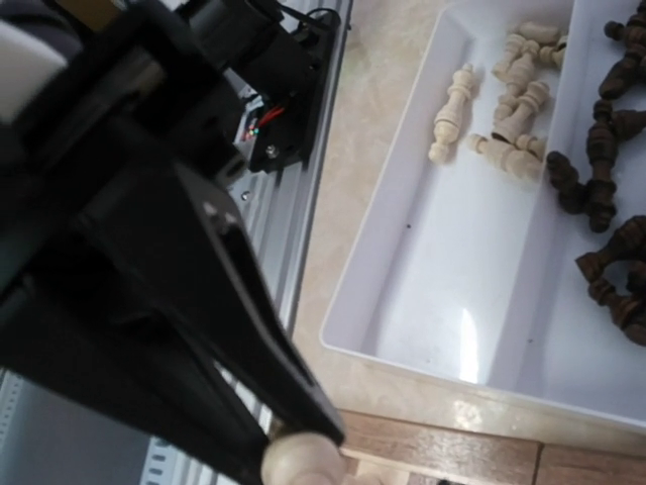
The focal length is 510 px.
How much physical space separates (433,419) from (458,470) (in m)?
0.047

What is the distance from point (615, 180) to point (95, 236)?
0.852ft

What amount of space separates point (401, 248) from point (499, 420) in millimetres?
128

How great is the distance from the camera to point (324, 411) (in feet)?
0.380

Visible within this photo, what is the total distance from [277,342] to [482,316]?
16.9 centimetres

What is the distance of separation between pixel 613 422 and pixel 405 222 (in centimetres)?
18.4

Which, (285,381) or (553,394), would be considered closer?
(285,381)

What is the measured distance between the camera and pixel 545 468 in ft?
0.627

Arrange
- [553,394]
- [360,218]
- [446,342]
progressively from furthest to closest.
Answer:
[360,218]
[446,342]
[553,394]

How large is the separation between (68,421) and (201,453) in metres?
0.469

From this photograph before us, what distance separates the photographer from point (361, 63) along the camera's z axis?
1.523 ft

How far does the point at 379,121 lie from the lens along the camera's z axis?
0.407m

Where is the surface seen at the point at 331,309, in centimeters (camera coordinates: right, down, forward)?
(0.8, 3.8, 29.2)

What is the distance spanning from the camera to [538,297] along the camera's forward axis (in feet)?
0.832

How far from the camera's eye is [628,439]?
190 millimetres

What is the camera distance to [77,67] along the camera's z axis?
0.099m

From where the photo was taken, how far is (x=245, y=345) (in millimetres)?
107

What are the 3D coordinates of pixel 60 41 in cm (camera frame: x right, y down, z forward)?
(-7.0, -5.5, 12.6)

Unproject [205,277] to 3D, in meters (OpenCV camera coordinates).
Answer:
(-0.023, 0.007, 0.103)

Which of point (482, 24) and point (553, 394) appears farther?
point (482, 24)

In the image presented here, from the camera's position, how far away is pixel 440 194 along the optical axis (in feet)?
1.077

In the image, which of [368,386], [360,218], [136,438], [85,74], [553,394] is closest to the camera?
[85,74]
